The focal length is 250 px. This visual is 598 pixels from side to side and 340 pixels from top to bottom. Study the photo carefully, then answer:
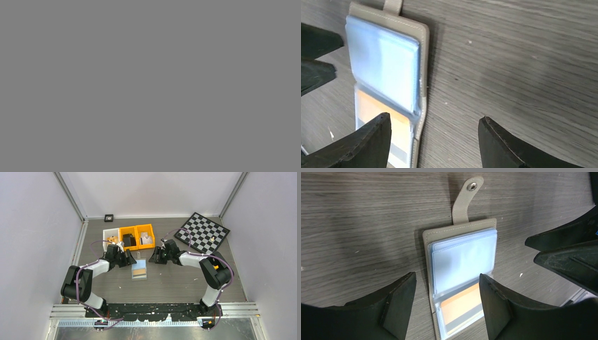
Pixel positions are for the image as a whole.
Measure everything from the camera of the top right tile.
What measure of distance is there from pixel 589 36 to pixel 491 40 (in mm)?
54

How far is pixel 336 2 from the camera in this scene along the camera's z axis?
26.4cm

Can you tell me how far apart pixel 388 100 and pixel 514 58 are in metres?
0.12

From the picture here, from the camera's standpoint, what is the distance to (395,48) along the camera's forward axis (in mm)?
192

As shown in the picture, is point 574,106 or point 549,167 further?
point 574,106

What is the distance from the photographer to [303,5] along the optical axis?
317mm

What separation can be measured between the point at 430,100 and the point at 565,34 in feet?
0.37

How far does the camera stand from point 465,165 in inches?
7.66

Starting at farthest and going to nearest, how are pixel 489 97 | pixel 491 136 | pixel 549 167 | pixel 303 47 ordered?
pixel 303 47 > pixel 489 97 > pixel 491 136 > pixel 549 167

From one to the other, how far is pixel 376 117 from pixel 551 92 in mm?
97

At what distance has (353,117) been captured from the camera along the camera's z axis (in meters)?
0.30

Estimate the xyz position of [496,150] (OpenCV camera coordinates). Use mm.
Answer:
(19, 27, 100)

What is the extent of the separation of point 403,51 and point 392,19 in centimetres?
2.9

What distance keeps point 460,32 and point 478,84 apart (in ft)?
0.12

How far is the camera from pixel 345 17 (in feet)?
0.85

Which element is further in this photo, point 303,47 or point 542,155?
point 303,47

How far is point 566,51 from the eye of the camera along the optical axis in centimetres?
13.1

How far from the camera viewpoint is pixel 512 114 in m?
0.16

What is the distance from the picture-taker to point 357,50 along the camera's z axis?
0.23 meters

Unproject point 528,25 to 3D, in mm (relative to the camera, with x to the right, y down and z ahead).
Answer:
(44, -33, 140)

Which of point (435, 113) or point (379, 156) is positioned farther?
point (435, 113)

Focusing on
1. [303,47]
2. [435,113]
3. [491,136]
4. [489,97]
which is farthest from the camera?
[303,47]

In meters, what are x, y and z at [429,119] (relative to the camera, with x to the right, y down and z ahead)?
(-0.018, 0.030, 0.210)
